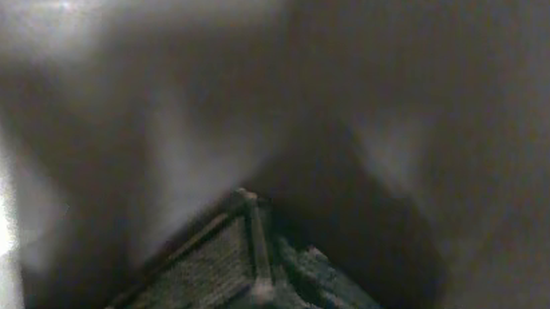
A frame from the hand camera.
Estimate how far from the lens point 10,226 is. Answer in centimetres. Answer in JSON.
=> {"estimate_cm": 7.6}
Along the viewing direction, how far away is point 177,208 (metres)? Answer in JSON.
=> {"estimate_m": 0.079}
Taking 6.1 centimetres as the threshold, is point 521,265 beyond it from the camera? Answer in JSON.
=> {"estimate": true}
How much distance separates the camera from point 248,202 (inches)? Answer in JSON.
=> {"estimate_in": 3.1}
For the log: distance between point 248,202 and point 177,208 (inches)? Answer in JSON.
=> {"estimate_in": 0.5}
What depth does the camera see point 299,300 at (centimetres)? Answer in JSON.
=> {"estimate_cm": 6.8}
